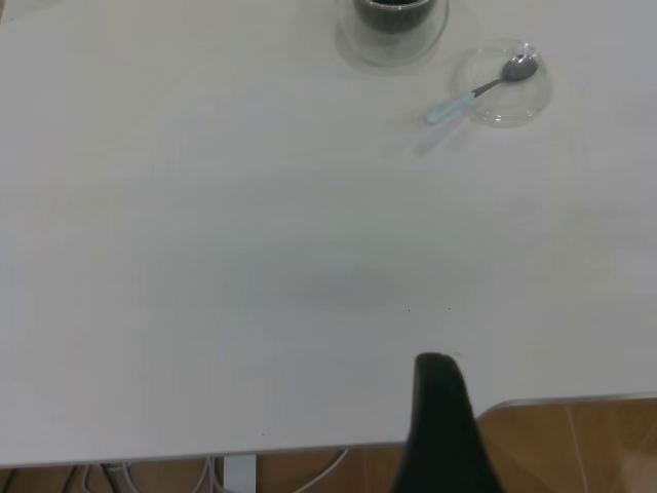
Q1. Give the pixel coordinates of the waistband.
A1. This photo doesn't show any waistband.

Q2. How far into the scene is the surface at <208, 341>, counting from the camera (centimeters)? Tell me briefly.
A2. 47.8 centimetres, roughly.

Q3. Please identify which of the surface at <233, 307> and the surface at <256, 109> is nearest the camera. Tell me briefly.
A3. Should be the surface at <233, 307>.

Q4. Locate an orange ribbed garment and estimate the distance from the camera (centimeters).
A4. No orange ribbed garment in view, so I can't say.

